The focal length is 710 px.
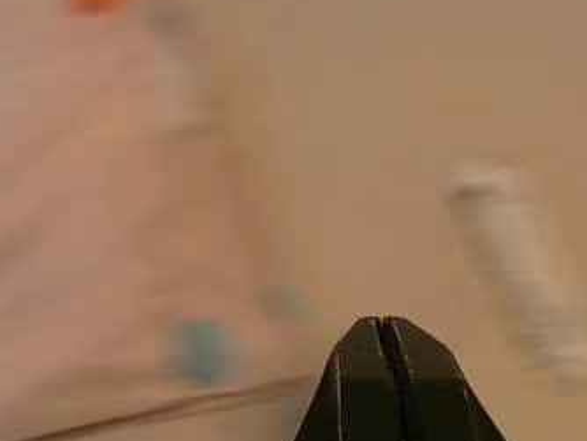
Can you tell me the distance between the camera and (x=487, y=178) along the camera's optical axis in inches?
17.55

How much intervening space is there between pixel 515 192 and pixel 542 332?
93mm

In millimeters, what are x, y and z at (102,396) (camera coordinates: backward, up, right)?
(-297, -73, -79)

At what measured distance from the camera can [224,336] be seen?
306mm

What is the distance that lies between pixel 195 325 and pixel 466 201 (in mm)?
209

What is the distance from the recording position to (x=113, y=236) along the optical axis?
302 millimetres

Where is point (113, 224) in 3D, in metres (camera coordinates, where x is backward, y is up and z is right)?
(-0.303, -0.001, -0.075)

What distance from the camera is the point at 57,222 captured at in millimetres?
300

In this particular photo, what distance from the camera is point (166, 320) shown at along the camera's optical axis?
0.982 ft

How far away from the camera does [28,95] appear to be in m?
0.313

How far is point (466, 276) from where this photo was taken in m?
0.412

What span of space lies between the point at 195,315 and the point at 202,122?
0.091 metres

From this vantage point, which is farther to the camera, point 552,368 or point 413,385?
point 552,368

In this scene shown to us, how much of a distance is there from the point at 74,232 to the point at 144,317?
4.6 centimetres

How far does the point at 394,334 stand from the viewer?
0.313 ft

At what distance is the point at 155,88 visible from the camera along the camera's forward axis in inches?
12.85

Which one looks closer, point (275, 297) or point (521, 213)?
point (275, 297)

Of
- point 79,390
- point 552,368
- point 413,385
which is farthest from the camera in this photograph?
point 552,368

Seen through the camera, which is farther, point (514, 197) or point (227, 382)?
point (514, 197)

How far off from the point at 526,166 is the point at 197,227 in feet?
0.785

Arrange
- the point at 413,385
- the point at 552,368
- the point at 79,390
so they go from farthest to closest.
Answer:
the point at 552,368, the point at 79,390, the point at 413,385

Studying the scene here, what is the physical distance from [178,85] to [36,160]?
0.073 m

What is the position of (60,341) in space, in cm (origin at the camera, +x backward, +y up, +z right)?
(-29.3, -5.0, -9.5)
